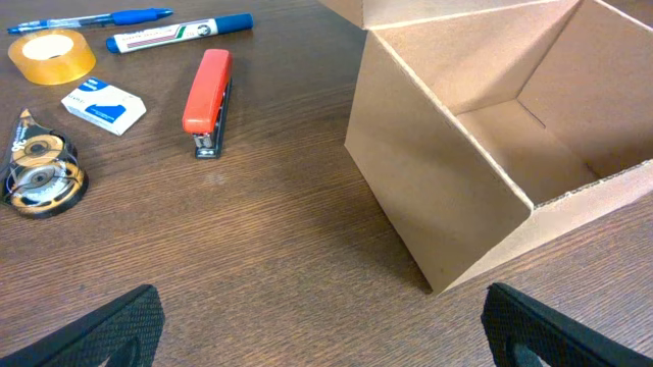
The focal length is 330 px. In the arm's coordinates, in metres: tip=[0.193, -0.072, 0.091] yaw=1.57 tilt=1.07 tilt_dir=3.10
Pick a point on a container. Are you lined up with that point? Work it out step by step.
Container: pixel (439, 173)
Going straight down, the gripper lands at: (307, 355)
Error right in the image ≈ 0.060 m
Error up in the image ≈ 0.073 m
Image right, in the arm's axes = (cos(yaw), sin(yaw)) = (cos(1.57), sin(1.57)) = (0.001, 1.000)
Image up, in the arm's axes = (-sin(yaw), cos(yaw)) = (-1.000, 0.001)
Move = error right · image right + error up · image up = 0.060 · (0.001, 1.000) + 0.073 · (-1.000, 0.001) = (-0.073, 0.060) m
Target = tip + move = (0.193, -0.072) + (-0.073, 0.060) = (0.120, -0.012) m
Length of the move = √((-0.073)² + 0.060²) = 0.094 m
Lined up (within 0.02 m)? 0.094 ≥ 0.02, so no
